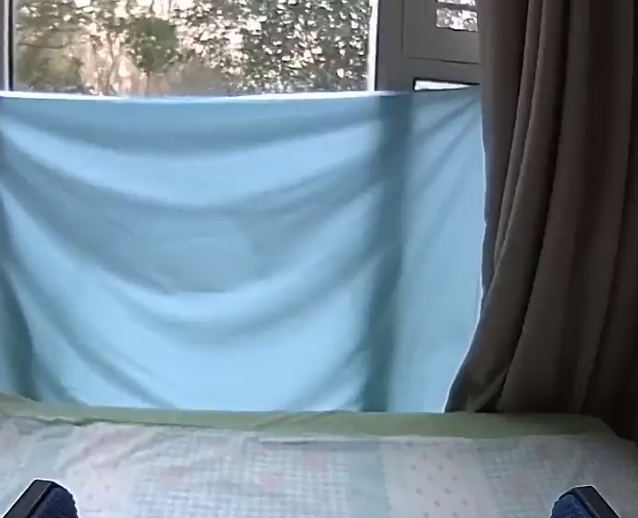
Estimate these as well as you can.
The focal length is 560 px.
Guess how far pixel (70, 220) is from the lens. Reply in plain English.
About 47 inches.
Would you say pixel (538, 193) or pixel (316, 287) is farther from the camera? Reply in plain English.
Pixel (316, 287) is more distant.
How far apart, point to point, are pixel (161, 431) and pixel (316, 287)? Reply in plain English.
Straight line: 18 inches.
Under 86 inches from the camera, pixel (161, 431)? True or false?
True
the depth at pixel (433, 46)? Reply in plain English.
Maybe 44 inches.
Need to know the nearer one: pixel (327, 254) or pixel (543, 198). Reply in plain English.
Should be pixel (543, 198).
